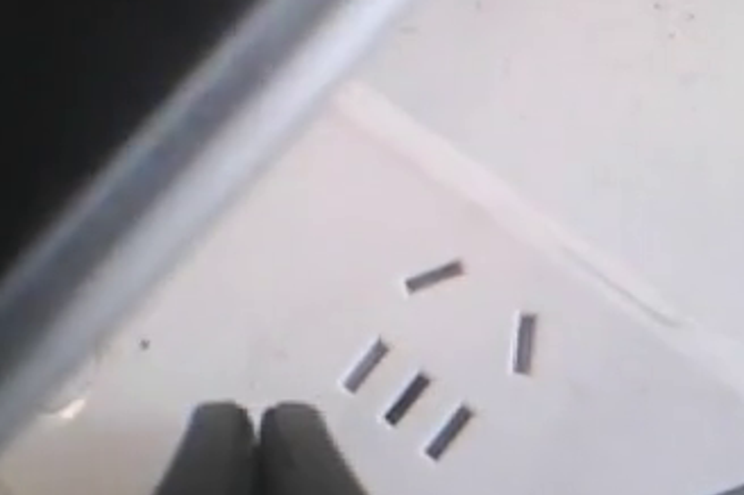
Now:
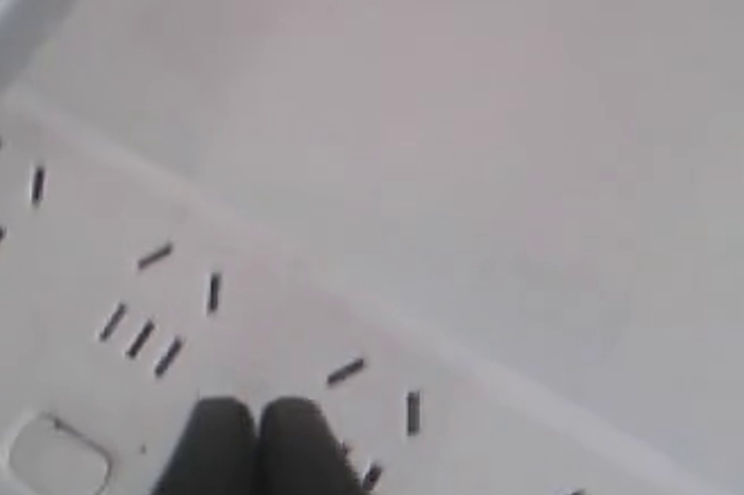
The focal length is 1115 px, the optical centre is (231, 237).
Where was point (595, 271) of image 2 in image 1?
out of view
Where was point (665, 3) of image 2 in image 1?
out of view
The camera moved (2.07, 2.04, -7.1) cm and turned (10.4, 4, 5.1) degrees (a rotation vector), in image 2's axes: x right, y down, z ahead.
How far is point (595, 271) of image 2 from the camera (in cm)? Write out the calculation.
Match in image 1: out of view, so can't triangulate
Estimated depth ≈ 23.1 cm
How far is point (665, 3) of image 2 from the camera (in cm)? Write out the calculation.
Match in image 1: out of view, so can't triangulate
Estimated depth ≈ 25.5 cm
